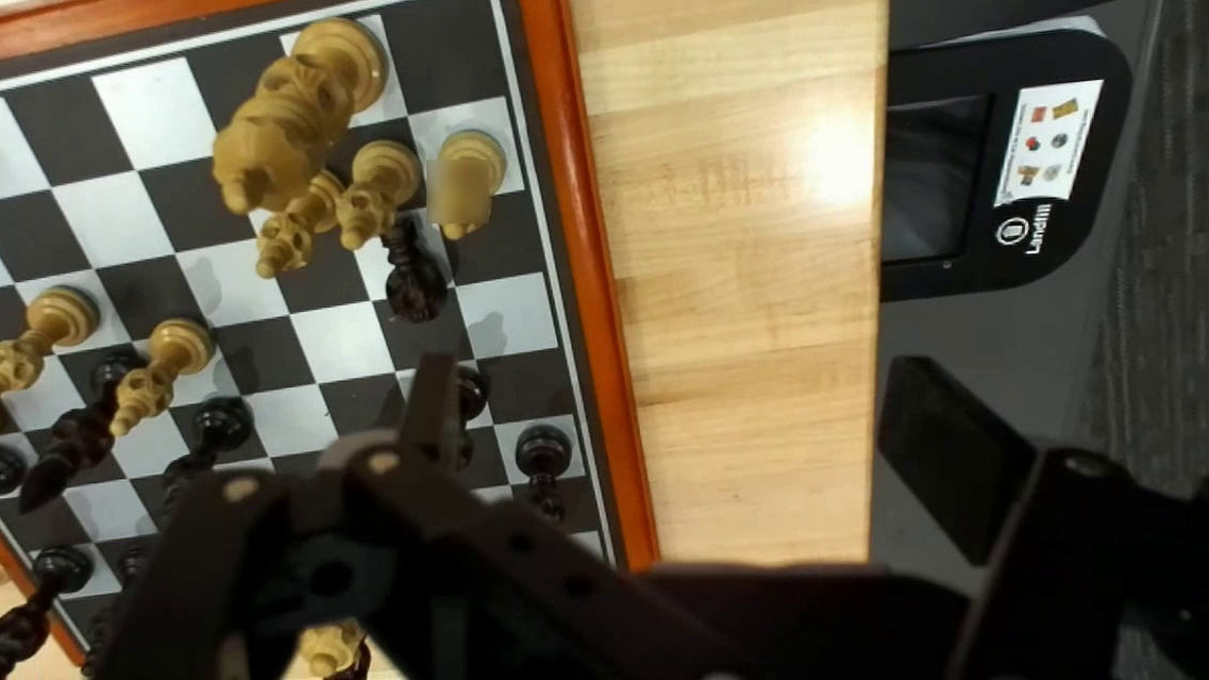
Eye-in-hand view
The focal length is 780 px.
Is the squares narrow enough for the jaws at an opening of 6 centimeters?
Yes
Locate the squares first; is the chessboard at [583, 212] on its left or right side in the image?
Right
